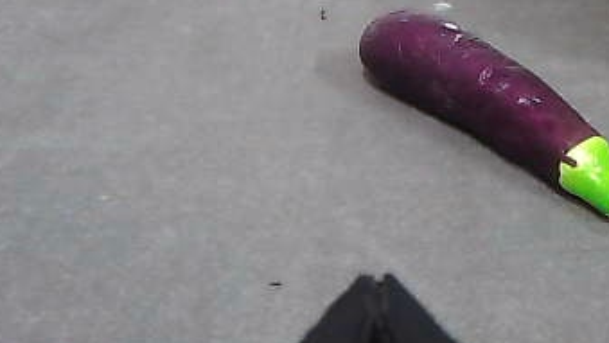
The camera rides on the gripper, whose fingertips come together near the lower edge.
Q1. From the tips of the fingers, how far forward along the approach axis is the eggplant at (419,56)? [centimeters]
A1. 27.4 cm

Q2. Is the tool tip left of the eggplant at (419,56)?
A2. yes

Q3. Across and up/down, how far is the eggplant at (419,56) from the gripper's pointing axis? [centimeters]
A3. right: 2.0 cm, down: 2.9 cm

